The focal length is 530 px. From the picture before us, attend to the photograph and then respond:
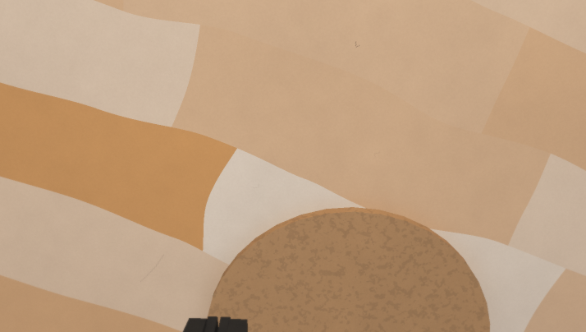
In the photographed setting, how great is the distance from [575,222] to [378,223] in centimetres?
6.8

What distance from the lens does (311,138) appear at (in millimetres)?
173

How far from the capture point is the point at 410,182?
17.8 centimetres

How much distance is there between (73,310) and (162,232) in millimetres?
47

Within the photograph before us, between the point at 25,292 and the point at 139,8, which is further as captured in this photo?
the point at 25,292

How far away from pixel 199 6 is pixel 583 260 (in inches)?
6.12

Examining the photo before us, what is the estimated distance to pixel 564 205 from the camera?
18.0 centimetres

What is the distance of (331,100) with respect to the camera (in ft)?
0.56

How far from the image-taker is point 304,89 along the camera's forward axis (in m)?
0.17

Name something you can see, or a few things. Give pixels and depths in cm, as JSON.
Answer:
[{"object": "coaster", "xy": [355, 298], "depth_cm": 18.7}]

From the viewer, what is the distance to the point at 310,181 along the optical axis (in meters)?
0.18

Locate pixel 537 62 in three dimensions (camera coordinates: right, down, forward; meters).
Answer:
(0.076, -0.032, 0.165)

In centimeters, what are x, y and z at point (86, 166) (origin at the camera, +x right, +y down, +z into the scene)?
(-6.9, 0.0, 17.7)

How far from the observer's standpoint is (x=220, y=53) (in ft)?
0.54

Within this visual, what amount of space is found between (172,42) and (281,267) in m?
0.08

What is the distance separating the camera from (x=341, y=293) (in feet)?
0.61
